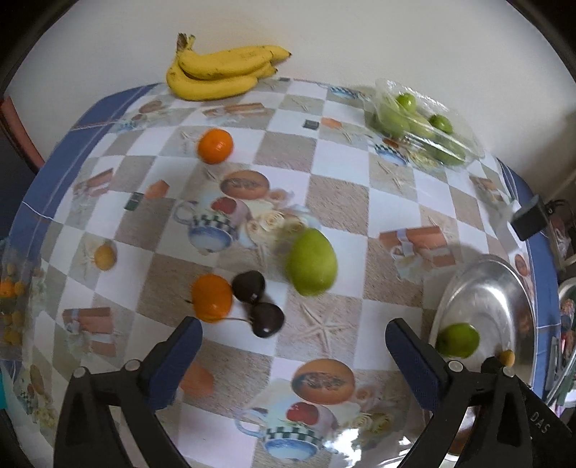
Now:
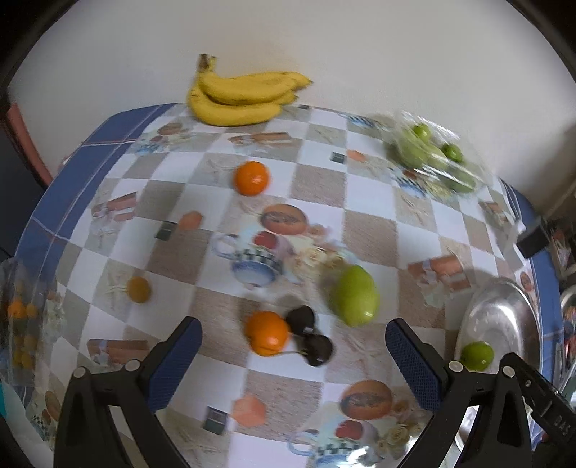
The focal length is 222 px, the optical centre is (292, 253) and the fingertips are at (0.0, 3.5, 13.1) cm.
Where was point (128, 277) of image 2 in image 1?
[98, 247]
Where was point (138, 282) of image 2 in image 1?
[105, 251]
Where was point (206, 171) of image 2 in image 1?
[177, 143]
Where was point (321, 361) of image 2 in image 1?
[267, 332]
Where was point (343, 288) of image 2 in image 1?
[297, 253]
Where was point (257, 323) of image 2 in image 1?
[201, 286]
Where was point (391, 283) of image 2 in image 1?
[358, 251]
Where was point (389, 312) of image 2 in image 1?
[354, 284]
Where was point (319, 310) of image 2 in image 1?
[271, 277]
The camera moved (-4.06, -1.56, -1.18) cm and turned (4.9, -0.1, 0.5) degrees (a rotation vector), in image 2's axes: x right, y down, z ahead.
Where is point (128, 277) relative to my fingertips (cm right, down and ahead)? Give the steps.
Same point in image 1: (98, 247)
Lens distortion: too large to triangulate
Estimated depth ≈ 19.3 cm
Right of the camera ≈ -17.9 cm
Down from the camera ≈ 2.6 cm
Offset = (right, down, depth) - fingertips = (-17.9, 2.6, 19.3) - (0.0, 3.5, 13.1) = (-17.9, -0.9, 6.2) cm
Between the fingers? no
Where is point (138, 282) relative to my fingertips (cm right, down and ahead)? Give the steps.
Same point in image 1: (105, 251)
Lens distortion: too large to triangulate
Estimated depth ≈ 17.3 cm
Right of the camera ≈ -14.6 cm
Down from the camera ≈ 2.7 cm
Offset = (right, down, depth) - fingertips = (-14.6, 2.7, 17.3) - (0.0, 3.5, 13.1) = (-14.6, -0.8, 4.2) cm
Between the fingers? no
